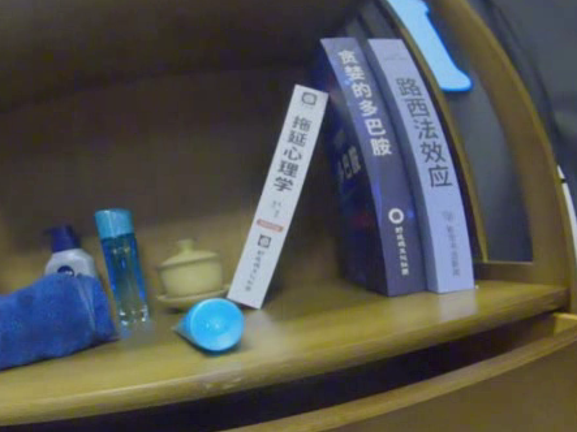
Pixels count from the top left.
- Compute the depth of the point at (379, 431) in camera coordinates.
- about 5.5 inches
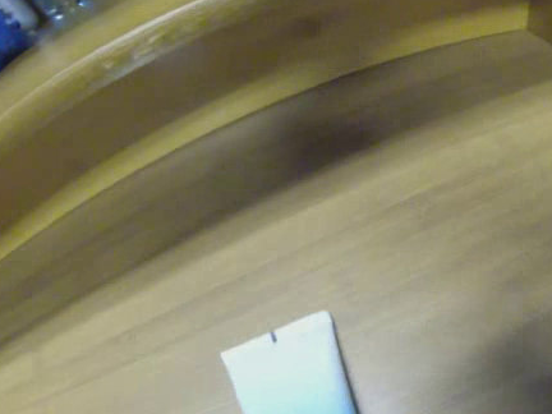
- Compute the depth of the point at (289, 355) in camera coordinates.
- about 5.9 inches
